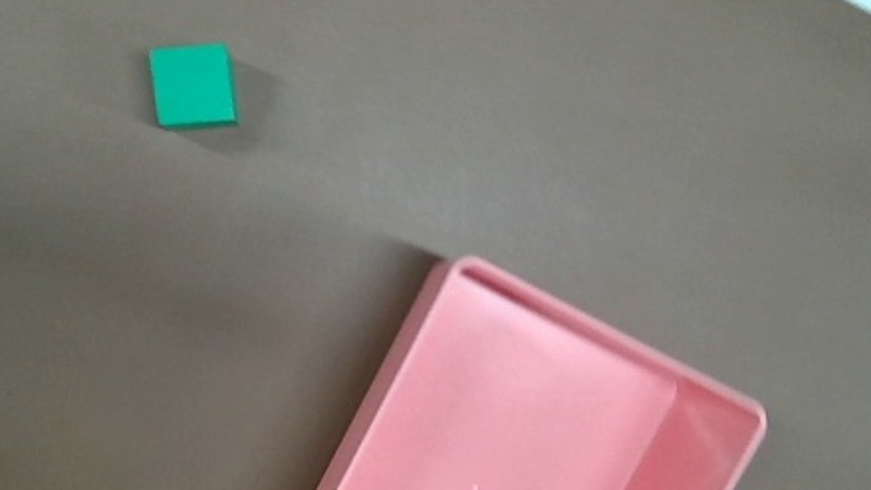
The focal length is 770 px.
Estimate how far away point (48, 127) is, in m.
0.534
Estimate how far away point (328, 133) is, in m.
0.554
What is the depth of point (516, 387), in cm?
58.9
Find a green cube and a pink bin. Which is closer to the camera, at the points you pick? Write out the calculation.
Green cube: at (193, 84), depth ≈ 49.4 cm
Pink bin: at (520, 429), depth ≈ 59.4 cm
Comparison: 49.4 < 59.4
Answer: green cube
